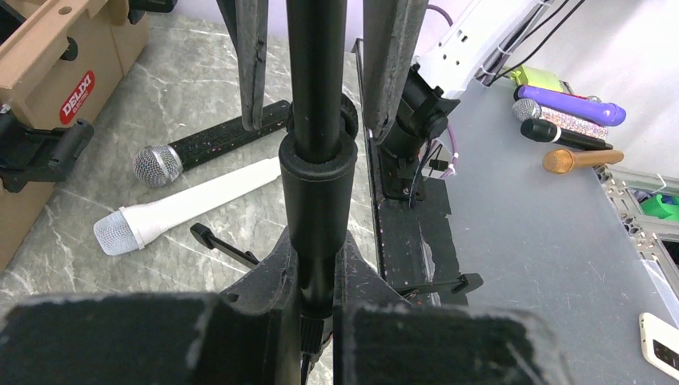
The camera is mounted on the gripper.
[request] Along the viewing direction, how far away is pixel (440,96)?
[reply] Around 444 mm.
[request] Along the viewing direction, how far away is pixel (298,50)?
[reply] Around 64 mm.
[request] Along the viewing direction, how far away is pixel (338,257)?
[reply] Around 107 mm.
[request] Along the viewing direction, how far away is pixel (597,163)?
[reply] Around 699 mm.
